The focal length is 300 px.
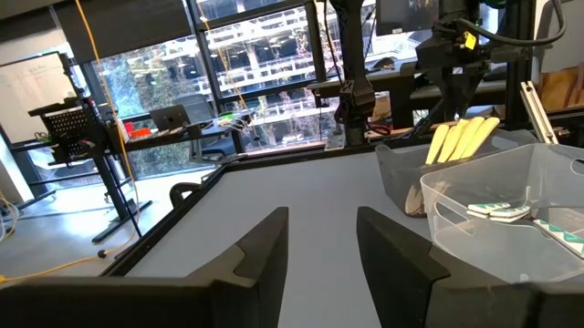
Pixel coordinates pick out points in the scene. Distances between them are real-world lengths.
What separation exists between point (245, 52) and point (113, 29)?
1382 mm

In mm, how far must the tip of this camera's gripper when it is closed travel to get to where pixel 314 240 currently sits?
336

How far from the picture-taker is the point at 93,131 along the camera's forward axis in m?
2.08

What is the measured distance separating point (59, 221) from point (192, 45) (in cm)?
242.7

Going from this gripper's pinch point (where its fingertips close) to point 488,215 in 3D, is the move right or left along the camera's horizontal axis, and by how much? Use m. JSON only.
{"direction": "right", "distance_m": 0.157}

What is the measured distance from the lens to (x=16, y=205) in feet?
11.60

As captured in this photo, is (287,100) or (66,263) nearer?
(66,263)

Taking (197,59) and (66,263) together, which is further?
(197,59)

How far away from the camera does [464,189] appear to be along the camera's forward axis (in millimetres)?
386

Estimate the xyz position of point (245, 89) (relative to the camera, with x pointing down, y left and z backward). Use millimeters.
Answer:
(-842, 542, -3216)

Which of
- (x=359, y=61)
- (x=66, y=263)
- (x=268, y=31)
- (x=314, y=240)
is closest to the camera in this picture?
(x=314, y=240)

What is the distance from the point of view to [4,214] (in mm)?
3360

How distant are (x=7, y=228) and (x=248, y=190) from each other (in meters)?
3.99

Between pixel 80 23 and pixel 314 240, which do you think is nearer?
pixel 314 240

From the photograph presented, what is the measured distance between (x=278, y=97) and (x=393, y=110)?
2.24 metres

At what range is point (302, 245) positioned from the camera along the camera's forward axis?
42.6 centimetres

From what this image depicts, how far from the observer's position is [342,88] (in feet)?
2.33

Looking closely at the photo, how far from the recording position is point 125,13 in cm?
298.6

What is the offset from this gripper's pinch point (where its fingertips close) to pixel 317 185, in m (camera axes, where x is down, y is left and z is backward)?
(0.020, -0.037, -0.510)

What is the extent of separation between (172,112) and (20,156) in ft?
8.37

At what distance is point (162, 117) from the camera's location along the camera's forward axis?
2.42 m

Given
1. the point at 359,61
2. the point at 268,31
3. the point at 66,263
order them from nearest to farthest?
the point at 359,61
the point at 66,263
the point at 268,31

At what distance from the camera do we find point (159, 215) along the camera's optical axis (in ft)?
9.12

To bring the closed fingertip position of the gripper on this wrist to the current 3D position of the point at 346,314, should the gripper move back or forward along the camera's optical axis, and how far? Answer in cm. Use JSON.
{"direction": "forward", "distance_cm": 18.6}

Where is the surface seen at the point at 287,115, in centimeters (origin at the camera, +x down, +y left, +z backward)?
(-55.7, 7.4, -318.3)

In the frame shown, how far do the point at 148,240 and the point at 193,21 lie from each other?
10.145ft

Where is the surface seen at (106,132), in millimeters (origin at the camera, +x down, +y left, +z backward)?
(-251, 1375, -2138)
